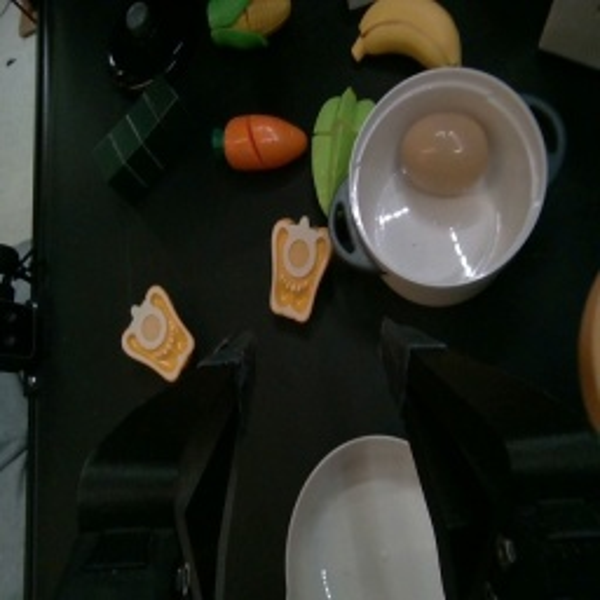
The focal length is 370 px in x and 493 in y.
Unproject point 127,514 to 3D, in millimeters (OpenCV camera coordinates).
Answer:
(-33, 31, 70)

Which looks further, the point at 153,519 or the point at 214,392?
the point at 214,392

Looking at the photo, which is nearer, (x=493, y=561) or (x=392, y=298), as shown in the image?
(x=493, y=561)

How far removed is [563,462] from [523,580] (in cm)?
1.8

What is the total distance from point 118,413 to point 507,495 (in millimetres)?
329

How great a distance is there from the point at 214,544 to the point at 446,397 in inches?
2.70

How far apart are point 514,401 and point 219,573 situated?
8.2 cm

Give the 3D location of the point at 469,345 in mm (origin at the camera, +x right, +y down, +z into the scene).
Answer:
(126, 25, 271)

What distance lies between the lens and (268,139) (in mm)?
323

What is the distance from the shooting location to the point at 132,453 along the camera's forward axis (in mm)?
74

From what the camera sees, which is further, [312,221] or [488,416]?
[312,221]

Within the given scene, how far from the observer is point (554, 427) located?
0.073 m

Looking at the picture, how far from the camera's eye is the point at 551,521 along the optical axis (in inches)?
2.67

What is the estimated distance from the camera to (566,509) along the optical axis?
0.069 m

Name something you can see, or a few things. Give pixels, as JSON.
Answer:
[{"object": "pot", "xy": [451, 226]}]

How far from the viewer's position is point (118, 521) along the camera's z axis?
0.070m

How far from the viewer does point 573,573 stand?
0.062 metres

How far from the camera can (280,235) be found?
12.21 inches
